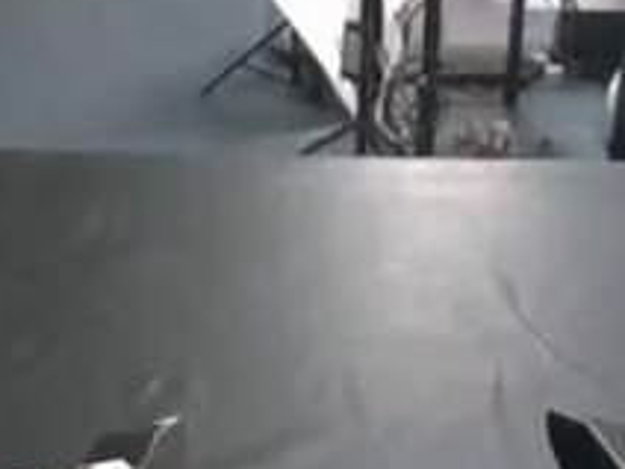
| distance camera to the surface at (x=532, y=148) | 2985 mm |
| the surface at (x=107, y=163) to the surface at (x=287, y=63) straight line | 3255 mm |
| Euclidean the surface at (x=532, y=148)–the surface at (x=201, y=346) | 2694 mm |
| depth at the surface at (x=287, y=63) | 3788 mm |
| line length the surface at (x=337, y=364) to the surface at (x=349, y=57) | 2965 mm |
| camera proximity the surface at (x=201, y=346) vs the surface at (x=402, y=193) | The surface at (x=201, y=346) |
